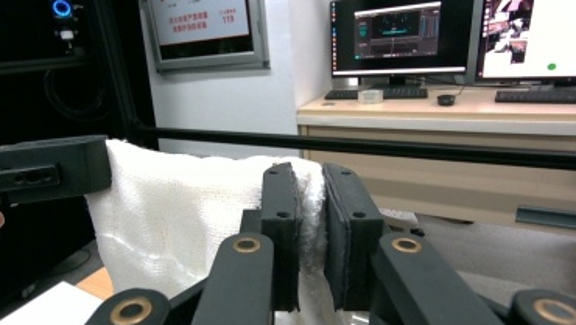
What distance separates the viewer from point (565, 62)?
1.254 meters

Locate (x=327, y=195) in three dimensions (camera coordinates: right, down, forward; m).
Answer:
(0.011, 0.009, 0.096)

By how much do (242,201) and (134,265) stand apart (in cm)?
8.1

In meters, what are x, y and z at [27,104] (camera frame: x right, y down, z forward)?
(-0.994, -0.220, 1.256)

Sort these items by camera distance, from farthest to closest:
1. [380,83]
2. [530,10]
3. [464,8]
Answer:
[380,83], [464,8], [530,10]

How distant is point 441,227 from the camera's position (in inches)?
72.26

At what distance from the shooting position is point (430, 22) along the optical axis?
146.7cm

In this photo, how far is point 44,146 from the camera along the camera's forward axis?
0.140 metres

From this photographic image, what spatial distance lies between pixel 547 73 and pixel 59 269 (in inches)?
92.32

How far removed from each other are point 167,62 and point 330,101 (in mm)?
799

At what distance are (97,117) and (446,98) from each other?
57.31 inches

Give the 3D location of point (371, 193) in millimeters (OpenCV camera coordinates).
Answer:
(352, 133, 1442)

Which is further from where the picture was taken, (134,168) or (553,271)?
(553,271)

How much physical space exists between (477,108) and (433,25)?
0.469m

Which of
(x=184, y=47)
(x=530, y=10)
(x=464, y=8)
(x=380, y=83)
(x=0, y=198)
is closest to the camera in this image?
(x=0, y=198)

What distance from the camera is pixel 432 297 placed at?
0.055 metres

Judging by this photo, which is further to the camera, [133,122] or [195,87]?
[195,87]

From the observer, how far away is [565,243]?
1621 mm

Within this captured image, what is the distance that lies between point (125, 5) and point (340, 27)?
3.151 feet

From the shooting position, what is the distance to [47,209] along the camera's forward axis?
1.506m

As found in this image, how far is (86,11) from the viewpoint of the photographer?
1.324 m

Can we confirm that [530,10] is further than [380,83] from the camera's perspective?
No

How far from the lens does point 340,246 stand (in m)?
0.082
